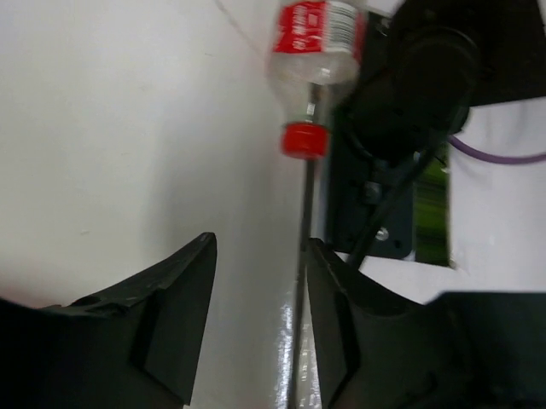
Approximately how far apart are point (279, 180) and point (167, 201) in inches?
3.07

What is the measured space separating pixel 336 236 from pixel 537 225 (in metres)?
0.215

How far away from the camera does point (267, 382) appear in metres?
0.214

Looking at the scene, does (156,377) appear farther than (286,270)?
No

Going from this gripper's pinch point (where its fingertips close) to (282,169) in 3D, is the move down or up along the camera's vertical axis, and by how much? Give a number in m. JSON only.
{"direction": "up", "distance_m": 0.044}

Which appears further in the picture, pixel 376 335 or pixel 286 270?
pixel 286 270

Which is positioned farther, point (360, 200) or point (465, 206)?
point (465, 206)

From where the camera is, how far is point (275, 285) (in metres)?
0.227

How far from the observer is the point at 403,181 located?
0.841 feet

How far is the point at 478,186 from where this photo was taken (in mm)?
297

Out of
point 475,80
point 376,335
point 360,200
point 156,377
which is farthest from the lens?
point 360,200

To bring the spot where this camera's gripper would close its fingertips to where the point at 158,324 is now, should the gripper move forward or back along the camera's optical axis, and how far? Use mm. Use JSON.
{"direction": "back", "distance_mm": 70}

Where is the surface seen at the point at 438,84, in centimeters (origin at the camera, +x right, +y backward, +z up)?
(7.4, -14.9, 5.5)

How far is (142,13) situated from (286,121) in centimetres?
12.5

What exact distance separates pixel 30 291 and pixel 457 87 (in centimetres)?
24.1

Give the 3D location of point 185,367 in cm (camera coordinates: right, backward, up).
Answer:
(-2.8, -10.5, -5.0)

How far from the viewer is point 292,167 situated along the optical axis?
245 mm

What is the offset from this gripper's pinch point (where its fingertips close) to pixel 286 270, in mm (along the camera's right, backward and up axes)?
(15, -81, -27)

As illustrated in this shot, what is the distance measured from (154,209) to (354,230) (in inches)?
5.40

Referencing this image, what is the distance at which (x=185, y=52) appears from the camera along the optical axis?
0.772 ft

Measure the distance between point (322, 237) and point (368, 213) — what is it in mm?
40

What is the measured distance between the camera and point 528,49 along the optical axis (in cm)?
12.8

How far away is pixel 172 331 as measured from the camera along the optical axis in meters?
0.091

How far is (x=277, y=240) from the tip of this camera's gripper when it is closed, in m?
0.084

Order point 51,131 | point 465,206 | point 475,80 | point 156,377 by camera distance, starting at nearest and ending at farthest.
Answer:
point 156,377, point 475,80, point 51,131, point 465,206

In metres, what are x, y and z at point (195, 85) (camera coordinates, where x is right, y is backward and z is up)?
(-0.054, -0.234, 0.085)

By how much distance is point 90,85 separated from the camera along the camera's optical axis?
0.213m
